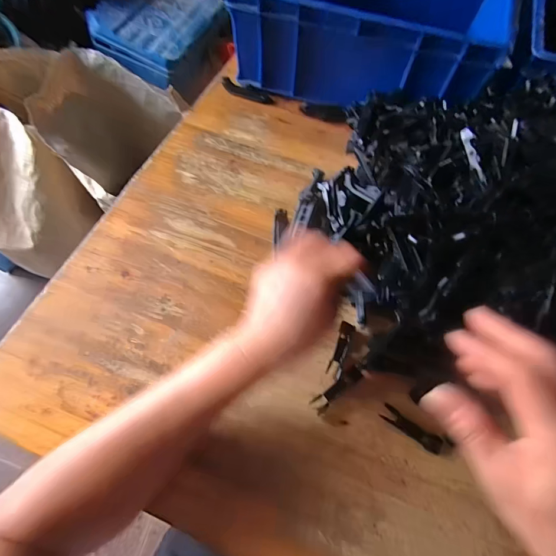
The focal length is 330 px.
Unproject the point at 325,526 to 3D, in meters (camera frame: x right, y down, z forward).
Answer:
(0.037, 0.194, 0.259)

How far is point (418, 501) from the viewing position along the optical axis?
0.886 ft

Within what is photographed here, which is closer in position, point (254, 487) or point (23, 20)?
point (254, 487)

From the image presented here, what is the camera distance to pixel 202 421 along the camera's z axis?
0.805 ft

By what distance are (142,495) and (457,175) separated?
1.285 ft

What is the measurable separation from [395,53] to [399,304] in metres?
0.303

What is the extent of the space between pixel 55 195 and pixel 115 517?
770 mm

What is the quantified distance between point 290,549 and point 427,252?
27.4 centimetres

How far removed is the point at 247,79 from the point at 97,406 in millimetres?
467

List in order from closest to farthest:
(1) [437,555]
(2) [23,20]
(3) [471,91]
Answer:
(1) [437,555]
(3) [471,91]
(2) [23,20]

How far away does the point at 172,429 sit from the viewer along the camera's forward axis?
23.4 cm

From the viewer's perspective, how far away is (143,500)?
0.797 ft

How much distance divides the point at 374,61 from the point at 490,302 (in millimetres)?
318

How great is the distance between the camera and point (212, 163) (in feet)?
1.417

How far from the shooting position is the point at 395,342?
1.061 feet

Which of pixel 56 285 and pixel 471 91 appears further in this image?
pixel 471 91

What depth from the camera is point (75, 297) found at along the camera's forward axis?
0.338 m

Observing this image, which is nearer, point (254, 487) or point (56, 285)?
point (254, 487)

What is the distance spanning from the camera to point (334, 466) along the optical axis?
0.916 feet

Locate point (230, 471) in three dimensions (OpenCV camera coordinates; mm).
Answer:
(-39, 161, 275)

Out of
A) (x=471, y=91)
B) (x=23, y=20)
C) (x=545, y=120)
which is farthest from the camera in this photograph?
(x=23, y=20)

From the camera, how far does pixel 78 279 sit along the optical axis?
34.8 centimetres

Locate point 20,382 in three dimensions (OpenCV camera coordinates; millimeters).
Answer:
(-232, 94, 299)
